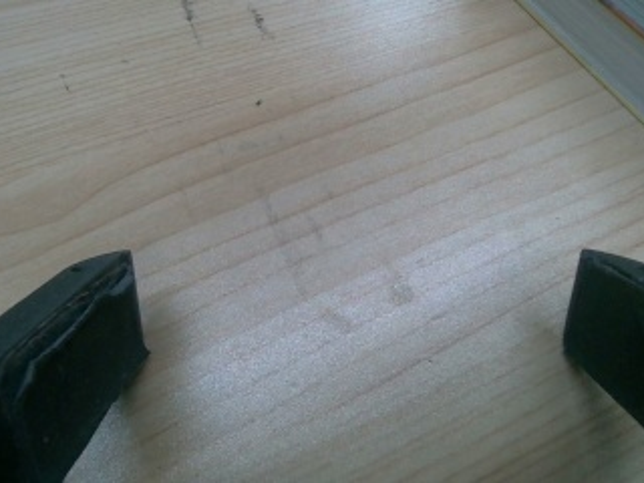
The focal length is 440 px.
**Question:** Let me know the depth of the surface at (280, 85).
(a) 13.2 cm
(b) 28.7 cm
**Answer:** a

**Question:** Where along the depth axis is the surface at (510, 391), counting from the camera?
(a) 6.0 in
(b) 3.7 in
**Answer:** b

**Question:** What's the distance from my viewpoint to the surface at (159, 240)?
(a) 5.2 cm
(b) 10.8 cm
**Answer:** b

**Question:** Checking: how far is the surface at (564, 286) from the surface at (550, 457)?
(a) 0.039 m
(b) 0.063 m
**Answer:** a

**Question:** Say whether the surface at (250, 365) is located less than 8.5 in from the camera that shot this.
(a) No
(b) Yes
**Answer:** b

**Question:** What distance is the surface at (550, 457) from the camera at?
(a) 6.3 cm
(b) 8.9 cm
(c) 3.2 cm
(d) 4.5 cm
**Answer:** b

